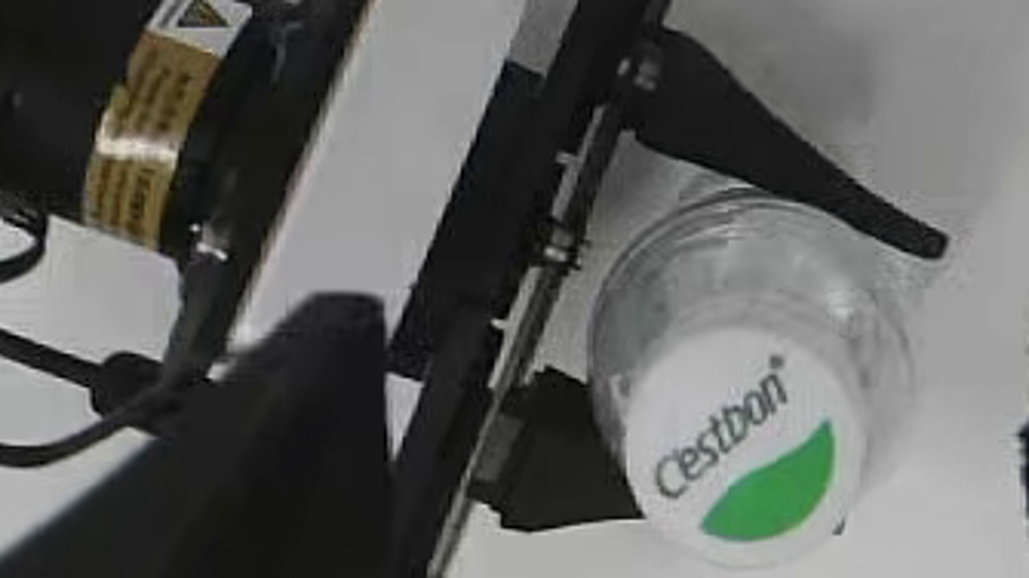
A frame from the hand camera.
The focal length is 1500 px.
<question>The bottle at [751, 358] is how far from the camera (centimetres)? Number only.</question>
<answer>21.1</answer>
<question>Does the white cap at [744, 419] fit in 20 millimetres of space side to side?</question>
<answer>no</answer>
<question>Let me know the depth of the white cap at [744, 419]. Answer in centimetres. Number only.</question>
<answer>20.9</answer>
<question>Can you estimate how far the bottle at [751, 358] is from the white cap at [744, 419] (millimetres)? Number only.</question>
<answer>8</answer>
